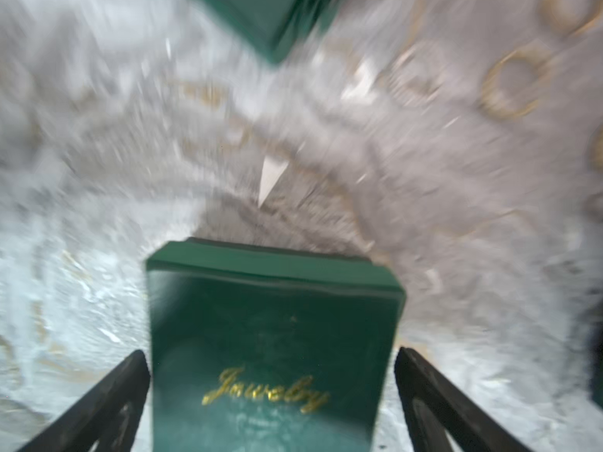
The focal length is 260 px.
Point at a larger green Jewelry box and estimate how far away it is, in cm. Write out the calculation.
Location: (284, 348)
Opposite edges: (152, 345), (391, 345)
Span in the image = 391 − 152 = 239 px
Actual span ≈ 8.1 cm
Depth = focal length × actual span / span in the image = 260 × 8.1 / 239 = 8.8 cm
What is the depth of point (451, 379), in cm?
12.5
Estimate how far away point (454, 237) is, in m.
0.111
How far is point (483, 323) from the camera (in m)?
0.118
